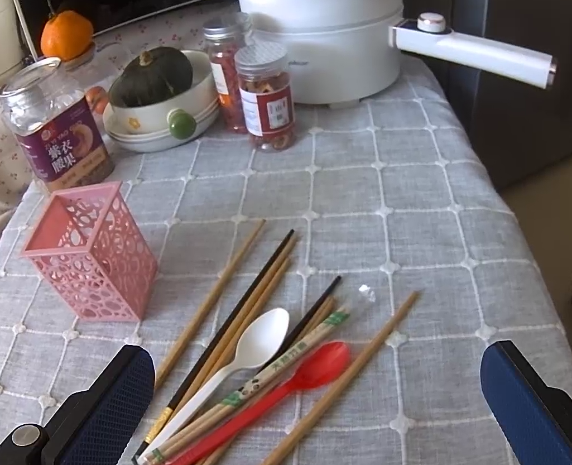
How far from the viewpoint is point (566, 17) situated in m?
0.538

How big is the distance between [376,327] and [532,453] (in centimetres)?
24.4

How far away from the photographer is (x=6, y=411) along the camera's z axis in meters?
0.285

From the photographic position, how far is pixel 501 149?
0.693 meters

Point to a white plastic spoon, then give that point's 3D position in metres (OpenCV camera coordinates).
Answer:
[258,346], at (-0.022, 0.087, 0.304)

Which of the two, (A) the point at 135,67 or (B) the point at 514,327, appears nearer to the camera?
(B) the point at 514,327

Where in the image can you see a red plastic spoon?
(313,371)

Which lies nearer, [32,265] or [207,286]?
[207,286]

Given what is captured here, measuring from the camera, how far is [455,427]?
24.0 centimetres

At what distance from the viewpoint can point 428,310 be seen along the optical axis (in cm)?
31.3

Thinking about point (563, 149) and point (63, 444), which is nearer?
point (63, 444)

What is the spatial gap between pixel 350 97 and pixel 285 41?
0.118 m

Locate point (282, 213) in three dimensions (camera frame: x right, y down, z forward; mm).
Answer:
(-4, -19, 415)

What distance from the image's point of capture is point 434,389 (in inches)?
10.43

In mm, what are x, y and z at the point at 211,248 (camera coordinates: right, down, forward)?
(-72, 16, 395)

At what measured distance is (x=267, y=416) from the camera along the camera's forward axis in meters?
0.273

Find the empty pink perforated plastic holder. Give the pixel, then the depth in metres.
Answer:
[93,254], 0.278 metres

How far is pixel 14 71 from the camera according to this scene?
2.021ft

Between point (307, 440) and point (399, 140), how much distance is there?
353mm

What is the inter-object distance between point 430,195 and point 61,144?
42.1cm
